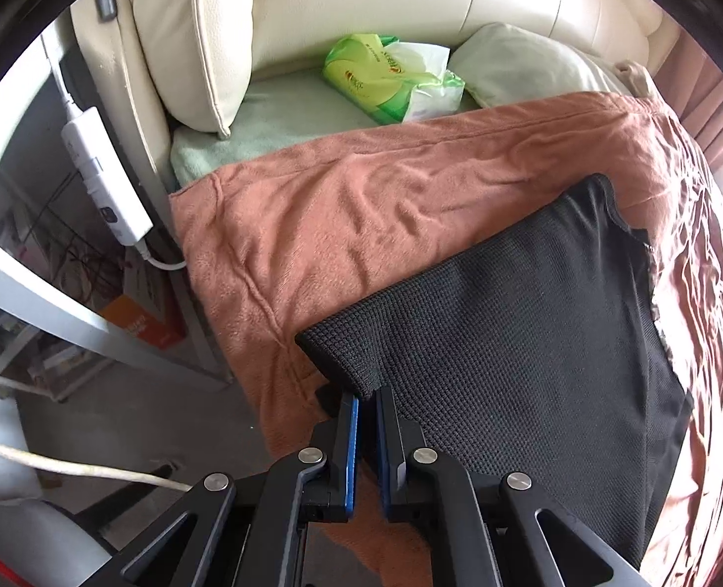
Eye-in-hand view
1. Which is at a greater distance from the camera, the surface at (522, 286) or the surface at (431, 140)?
the surface at (431, 140)
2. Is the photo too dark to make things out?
No, the scene is lit well enough to see things clearly.
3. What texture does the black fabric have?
A fine, mesh-like weave
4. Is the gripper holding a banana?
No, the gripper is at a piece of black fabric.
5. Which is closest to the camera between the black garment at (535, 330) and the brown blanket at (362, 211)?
the black garment
